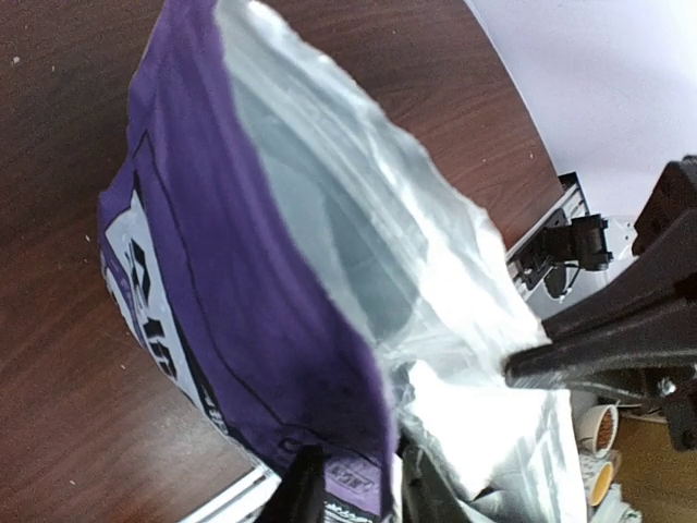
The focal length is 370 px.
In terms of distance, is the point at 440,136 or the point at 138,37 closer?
the point at 138,37

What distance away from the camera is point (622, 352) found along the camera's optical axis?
79 millimetres

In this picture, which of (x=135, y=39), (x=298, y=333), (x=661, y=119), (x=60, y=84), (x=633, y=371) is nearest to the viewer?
(x=298, y=333)

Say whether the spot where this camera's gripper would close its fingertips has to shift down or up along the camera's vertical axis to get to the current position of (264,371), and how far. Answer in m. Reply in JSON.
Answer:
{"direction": "up", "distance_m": 0.028}

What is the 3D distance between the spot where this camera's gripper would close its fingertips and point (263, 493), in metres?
0.330

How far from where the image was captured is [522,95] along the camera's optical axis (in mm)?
663

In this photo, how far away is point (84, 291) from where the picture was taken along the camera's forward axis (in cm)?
27.8

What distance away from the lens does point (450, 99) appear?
0.516 meters

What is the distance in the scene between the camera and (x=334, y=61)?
1.383ft

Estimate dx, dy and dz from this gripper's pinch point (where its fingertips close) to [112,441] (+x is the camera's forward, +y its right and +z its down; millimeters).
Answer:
(183, -240, 112)

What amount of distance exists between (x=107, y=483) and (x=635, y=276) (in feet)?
1.416

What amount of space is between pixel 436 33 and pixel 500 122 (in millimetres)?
190

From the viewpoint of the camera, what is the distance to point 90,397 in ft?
0.892

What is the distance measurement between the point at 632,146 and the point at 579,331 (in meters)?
0.696

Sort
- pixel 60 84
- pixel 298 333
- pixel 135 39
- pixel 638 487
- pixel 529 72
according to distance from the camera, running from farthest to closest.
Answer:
pixel 638 487 > pixel 529 72 > pixel 135 39 > pixel 60 84 > pixel 298 333

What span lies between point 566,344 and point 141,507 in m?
0.405

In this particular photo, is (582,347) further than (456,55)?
No

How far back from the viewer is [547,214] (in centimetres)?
61.7

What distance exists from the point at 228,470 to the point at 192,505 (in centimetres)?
5.9

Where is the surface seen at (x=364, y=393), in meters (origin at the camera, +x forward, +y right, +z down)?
(0.074, 0.001, 0.026)

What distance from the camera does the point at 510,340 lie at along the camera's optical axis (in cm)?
9.5

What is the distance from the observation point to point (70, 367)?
0.265 m

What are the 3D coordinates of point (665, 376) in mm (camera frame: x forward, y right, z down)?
(93, 106, 36)

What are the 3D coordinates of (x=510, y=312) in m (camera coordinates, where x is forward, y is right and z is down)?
(0.091, 0.040, 0.011)

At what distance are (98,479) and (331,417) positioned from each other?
356mm

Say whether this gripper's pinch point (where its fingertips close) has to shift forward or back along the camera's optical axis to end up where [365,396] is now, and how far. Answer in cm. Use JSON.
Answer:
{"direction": "back", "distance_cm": 1.9}

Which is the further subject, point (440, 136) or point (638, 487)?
point (638, 487)
